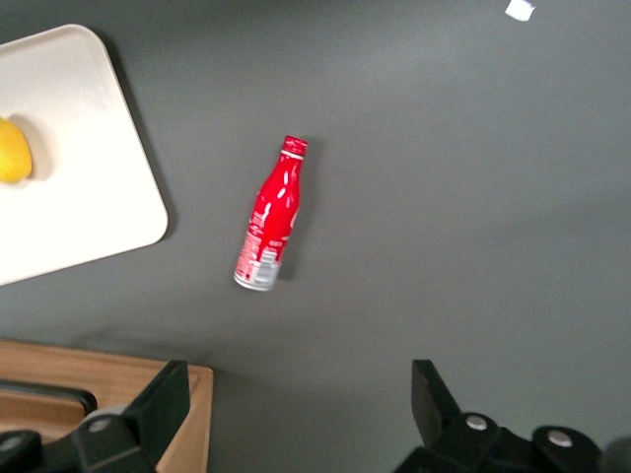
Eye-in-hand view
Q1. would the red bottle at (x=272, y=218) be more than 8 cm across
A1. no

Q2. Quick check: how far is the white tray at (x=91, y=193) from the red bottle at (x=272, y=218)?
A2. 24.2 cm

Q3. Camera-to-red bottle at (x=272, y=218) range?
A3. 43.6 cm

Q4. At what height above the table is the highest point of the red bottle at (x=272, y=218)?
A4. 5.3 cm

